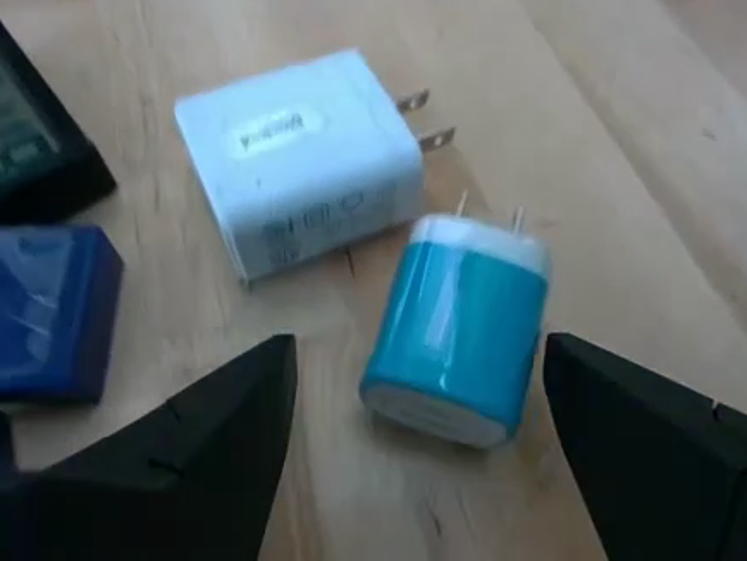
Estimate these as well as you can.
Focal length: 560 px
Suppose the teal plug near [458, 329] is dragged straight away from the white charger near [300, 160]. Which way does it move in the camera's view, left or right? right
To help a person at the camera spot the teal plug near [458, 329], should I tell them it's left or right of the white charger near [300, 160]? right
